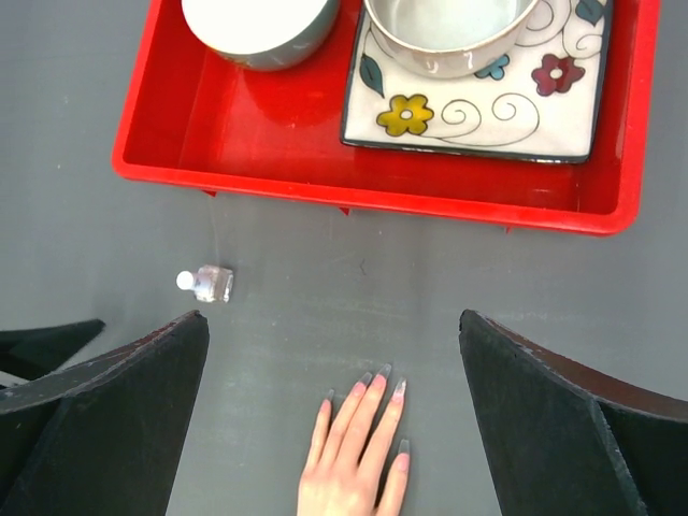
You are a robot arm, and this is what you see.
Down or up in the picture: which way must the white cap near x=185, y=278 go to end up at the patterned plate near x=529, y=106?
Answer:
up
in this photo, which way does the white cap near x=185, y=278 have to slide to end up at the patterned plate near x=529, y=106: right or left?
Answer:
right
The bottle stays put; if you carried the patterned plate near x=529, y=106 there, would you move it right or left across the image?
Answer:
left
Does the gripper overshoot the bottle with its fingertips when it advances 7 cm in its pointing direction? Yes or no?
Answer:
no
